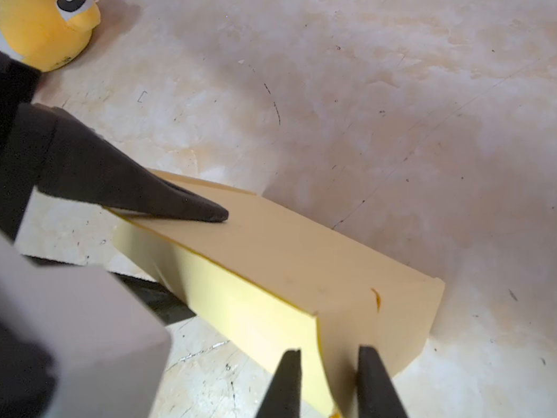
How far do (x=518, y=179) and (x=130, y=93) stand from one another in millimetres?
379

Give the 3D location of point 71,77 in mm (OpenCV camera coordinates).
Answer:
(-246, -150, 450)

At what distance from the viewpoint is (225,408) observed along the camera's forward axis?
0.849 ft

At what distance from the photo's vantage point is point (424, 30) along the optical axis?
275 mm

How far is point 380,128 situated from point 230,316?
0.636 feet

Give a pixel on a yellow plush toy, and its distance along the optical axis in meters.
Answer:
[40, 24], 0.387 meters

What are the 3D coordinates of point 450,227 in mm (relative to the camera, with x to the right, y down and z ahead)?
(116, 11, 228)

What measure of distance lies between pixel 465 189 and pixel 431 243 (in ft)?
0.14

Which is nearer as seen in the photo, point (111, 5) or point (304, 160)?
point (304, 160)

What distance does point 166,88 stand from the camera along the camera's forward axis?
0.38 m

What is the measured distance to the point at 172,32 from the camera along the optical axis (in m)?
0.40

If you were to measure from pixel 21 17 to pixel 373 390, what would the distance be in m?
0.47

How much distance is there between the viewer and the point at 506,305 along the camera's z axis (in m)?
0.20

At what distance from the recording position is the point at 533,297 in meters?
0.20

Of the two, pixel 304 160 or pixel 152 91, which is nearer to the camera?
pixel 304 160

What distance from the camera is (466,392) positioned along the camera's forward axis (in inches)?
7.95

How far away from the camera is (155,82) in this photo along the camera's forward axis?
389 millimetres

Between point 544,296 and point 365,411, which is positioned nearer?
point 365,411
